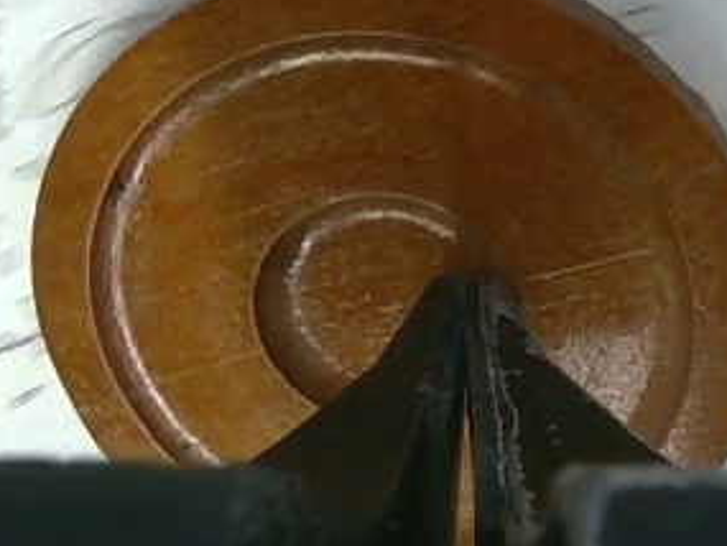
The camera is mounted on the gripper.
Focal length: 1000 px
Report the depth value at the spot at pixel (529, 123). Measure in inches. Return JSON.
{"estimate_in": 5.3}
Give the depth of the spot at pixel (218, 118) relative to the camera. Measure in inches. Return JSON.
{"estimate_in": 5.8}
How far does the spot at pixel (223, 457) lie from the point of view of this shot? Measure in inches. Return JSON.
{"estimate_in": 6.9}
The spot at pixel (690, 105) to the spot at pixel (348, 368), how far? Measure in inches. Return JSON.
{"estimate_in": 2.7}
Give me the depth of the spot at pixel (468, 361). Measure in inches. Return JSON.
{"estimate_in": 4.4}
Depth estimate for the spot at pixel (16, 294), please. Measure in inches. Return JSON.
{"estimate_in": 6.8}
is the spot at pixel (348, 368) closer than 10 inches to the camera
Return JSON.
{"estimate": true}
